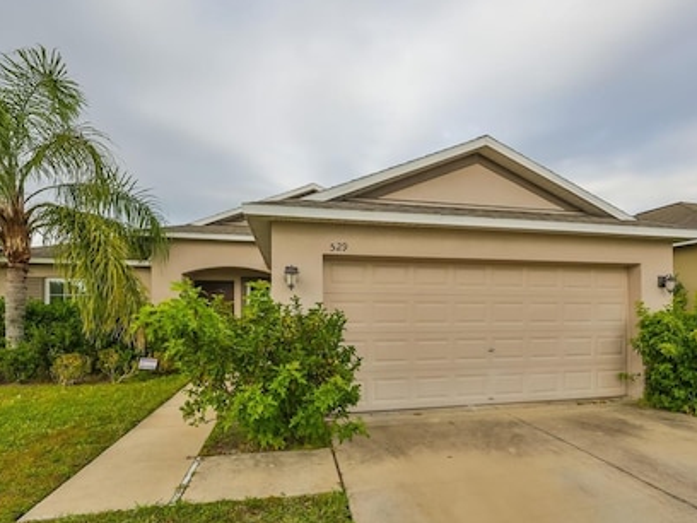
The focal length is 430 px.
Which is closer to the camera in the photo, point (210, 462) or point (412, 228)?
point (210, 462)

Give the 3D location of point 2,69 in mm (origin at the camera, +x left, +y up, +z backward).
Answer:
(6234, 3439, -8803)

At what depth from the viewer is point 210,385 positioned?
186 inches

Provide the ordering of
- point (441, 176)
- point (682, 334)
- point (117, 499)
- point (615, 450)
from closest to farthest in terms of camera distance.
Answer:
point (117, 499)
point (615, 450)
point (682, 334)
point (441, 176)

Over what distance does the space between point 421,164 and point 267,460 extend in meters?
4.96

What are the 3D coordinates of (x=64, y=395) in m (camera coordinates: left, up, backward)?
(5.06, -2.45, -8.03)

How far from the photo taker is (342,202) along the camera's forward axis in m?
6.50

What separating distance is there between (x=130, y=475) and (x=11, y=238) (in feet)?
24.1

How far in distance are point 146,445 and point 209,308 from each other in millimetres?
1911

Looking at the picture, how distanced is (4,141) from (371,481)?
9120 mm

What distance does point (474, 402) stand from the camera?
251 inches

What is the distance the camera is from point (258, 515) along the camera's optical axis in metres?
3.23

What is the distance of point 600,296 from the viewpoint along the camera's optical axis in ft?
22.4

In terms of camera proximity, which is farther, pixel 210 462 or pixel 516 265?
pixel 516 265

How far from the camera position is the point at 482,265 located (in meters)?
6.64

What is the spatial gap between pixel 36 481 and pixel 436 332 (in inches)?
194

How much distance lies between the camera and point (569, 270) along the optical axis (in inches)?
268

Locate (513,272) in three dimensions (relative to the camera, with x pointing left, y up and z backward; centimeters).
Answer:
(-268, -19, -669)

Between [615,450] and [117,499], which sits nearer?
[117,499]

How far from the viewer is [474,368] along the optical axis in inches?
254

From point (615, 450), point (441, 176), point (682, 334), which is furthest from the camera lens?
point (441, 176)

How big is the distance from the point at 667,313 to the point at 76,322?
37.9 ft

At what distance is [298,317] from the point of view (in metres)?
4.88
